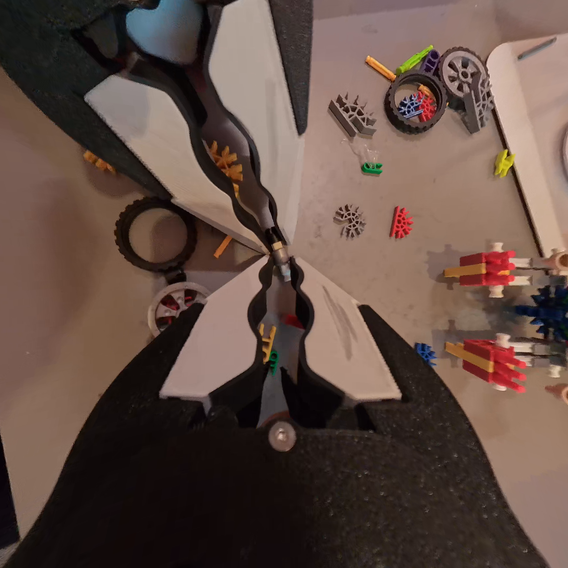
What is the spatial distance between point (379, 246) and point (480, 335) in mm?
102

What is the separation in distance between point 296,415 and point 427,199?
7.02 inches

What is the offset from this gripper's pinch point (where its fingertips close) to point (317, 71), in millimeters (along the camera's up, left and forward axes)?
(137, -23, 18)

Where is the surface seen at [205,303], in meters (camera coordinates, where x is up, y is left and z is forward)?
(-0.008, 0.032, 0.097)

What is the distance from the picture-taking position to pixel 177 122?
87 millimetres

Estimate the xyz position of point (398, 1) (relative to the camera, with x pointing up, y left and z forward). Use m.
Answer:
(0.219, -0.088, 0.185)

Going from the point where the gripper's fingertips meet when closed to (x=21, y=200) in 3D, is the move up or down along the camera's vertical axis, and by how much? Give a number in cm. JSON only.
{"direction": "up", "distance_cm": 3.3}

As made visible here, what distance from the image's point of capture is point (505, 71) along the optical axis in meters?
0.19

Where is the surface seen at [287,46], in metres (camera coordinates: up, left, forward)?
(0.078, -0.001, 0.078)

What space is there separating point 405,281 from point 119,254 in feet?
0.61

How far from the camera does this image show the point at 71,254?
0.451 feet

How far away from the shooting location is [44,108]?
0.251 ft

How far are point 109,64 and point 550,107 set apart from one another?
12.22 inches

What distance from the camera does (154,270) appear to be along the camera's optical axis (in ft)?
0.46

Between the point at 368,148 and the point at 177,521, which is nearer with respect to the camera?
the point at 177,521

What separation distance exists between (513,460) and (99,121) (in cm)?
30.8

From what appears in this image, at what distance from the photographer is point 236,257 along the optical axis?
153 millimetres

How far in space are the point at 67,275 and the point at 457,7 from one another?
0.35 m

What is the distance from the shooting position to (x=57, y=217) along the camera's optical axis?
0.14m

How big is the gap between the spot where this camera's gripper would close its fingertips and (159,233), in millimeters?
79

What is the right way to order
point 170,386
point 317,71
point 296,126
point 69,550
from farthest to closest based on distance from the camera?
point 317,71 > point 296,126 > point 170,386 > point 69,550

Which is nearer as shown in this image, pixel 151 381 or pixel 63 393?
pixel 151 381

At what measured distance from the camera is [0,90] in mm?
137

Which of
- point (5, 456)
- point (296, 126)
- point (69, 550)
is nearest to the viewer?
point (69, 550)

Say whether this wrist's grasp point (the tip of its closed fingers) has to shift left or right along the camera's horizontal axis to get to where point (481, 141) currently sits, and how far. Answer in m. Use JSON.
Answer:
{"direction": "right", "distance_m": 0.155}

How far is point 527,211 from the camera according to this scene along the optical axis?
19.1 cm

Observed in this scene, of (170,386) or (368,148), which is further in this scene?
(368,148)
